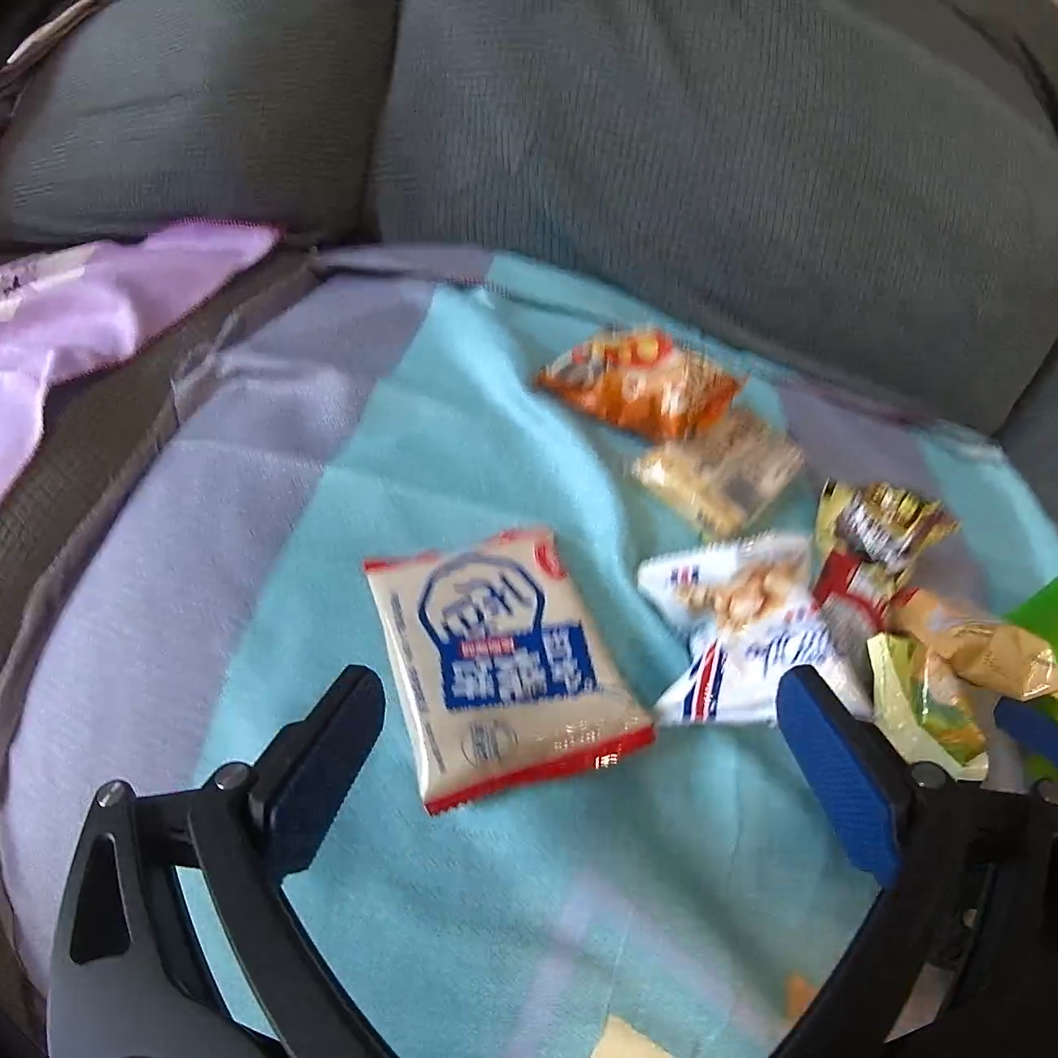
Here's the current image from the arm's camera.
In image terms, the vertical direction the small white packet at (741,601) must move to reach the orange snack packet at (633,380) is up.
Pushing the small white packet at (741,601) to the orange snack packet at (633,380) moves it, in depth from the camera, farther
